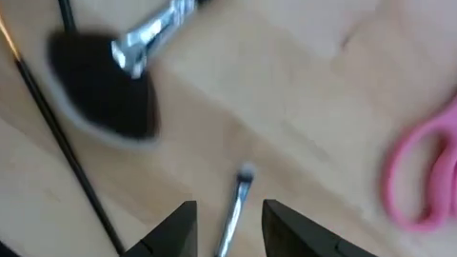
A stop to keep the fluffy dark brush at 109,90 from being shoved away by the gripper should go on which side of the fluffy dark brush at 109,90, left or right, in the camera's view? Return JSON.
=> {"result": "left"}
From the camera's view, which side of the gripper, right or left, is the same side the fluffy dark brush at 109,90 is on? Return JSON.
=> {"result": "left"}
